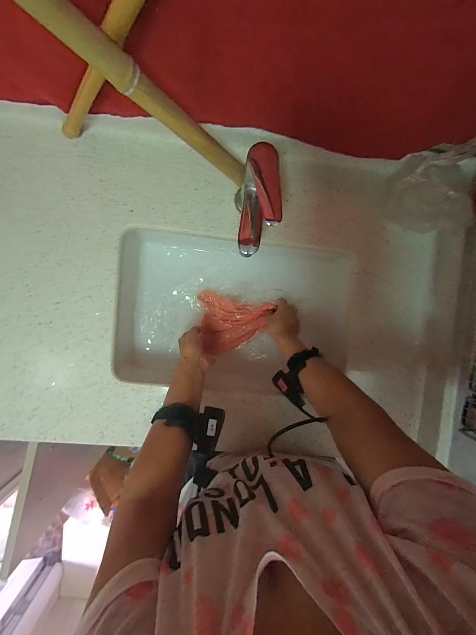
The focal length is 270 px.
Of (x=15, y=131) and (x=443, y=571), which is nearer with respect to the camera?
(x=443, y=571)

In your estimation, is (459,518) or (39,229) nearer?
(459,518)

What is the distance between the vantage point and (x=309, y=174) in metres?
0.512

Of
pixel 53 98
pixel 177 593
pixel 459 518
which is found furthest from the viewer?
pixel 53 98

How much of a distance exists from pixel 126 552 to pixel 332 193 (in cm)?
62.3

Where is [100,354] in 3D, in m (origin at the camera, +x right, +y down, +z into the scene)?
(-0.261, 0.070, 0.511)

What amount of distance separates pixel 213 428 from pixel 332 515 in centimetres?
20.2

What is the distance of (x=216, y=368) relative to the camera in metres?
0.606

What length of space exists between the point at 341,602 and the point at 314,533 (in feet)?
0.177

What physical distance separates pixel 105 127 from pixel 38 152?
12.5cm

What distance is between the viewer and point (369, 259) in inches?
21.21

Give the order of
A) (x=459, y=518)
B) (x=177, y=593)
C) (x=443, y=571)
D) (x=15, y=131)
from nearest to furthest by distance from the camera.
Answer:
(x=443, y=571), (x=459, y=518), (x=177, y=593), (x=15, y=131)

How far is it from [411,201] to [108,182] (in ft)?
1.755

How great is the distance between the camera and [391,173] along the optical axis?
50.9 centimetres

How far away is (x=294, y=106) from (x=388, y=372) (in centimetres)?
54.0

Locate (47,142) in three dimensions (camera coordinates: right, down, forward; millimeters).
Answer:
(-336, -310, 476)

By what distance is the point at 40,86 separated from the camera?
0.380 metres

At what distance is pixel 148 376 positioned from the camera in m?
0.647

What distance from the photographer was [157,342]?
653 millimetres

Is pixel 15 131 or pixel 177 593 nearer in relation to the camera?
pixel 177 593

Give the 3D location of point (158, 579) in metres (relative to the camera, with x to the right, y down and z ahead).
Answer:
(-0.073, 0.240, 0.246)

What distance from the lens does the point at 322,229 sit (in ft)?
1.718

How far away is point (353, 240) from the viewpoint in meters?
0.530
